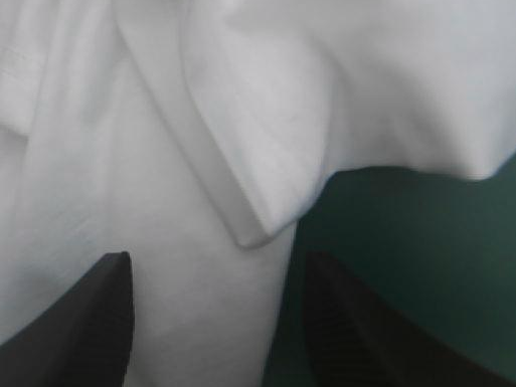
Question: what sideways move puts the gripper in line with the fabric at (75, 45)? In inches, please. Just the number. Positive means right.
Answer: -1.6

Question: how much further does the gripper need to advance to be level with the fabric at (75, 45)
In inches, please. Just the number.
Answer: 1.7

